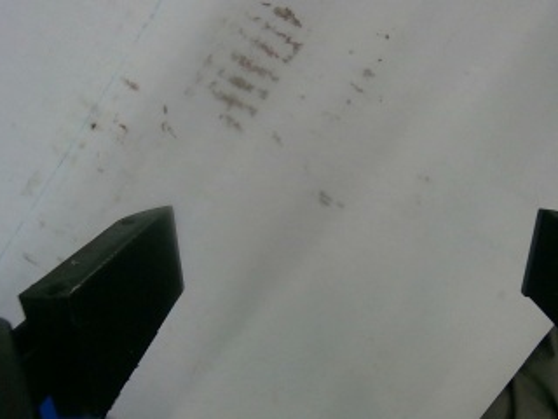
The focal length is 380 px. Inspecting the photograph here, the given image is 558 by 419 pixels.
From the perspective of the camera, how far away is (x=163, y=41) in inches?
8.51

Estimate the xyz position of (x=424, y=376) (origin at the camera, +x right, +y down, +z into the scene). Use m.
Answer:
(0.091, 0.104, 0.228)

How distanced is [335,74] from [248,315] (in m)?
0.15

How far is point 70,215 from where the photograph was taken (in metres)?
0.23

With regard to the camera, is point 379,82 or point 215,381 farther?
point 215,381

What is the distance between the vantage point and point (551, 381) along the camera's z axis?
0.985 feet

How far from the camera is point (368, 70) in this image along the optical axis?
0.689 feet

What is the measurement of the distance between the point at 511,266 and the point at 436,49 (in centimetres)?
13.6

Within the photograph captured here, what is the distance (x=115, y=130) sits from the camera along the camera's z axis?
223 millimetres

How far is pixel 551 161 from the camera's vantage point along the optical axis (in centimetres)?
20.9

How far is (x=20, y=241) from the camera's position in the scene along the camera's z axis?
0.769 ft

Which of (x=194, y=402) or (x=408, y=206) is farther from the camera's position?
(x=194, y=402)

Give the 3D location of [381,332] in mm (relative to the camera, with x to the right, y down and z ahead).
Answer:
(63, 75, 226)

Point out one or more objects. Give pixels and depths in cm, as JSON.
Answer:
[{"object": "smudges", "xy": [250, 70], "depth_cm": 21.5}]

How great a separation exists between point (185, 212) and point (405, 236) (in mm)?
130

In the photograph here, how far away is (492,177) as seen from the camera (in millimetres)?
212

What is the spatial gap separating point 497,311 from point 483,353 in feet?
0.09
